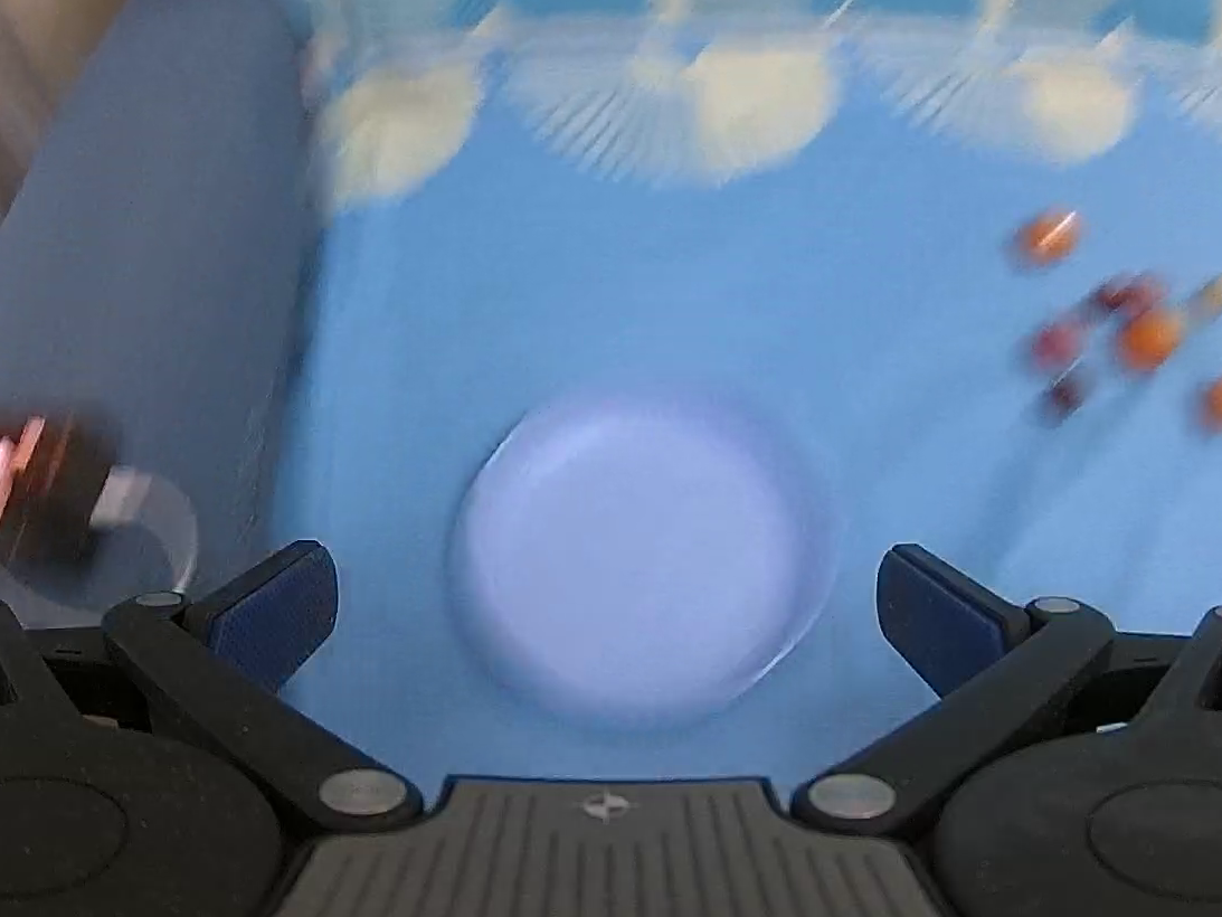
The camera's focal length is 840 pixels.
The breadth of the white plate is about 200 millimetres.
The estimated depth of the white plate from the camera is 457 millimetres.
